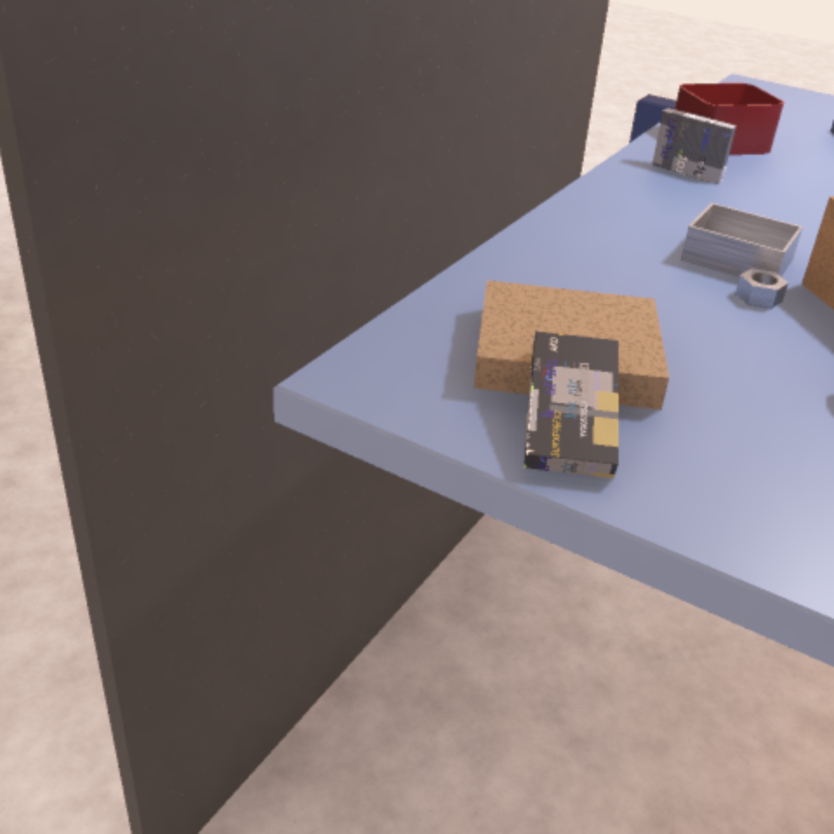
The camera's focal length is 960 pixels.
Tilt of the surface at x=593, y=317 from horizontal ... 0 degrees
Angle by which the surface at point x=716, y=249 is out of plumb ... 0 degrees
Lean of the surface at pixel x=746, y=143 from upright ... 0 degrees
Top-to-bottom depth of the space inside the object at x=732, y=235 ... 2.9 centimeters
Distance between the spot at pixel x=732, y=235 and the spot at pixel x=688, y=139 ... 17.0 centimeters
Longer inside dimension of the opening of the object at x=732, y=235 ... 7.5 centimeters
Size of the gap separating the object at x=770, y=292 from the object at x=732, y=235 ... 0.9 centimeters
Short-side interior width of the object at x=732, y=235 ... 5.9 centimeters
